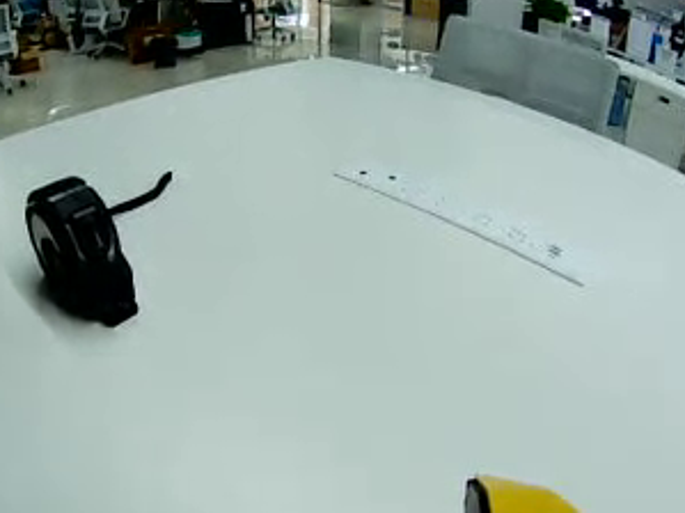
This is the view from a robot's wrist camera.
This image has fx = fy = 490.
3D dist pixel (516,97) to pixel (436,101): 24.6 cm
pixel (521,388) / pixel (489,207) distance: 25.6 cm
farther target (pixel (525,72), pixel (512,296)): Pixel (525,72)
pixel (383,182) depth: 53.6 cm
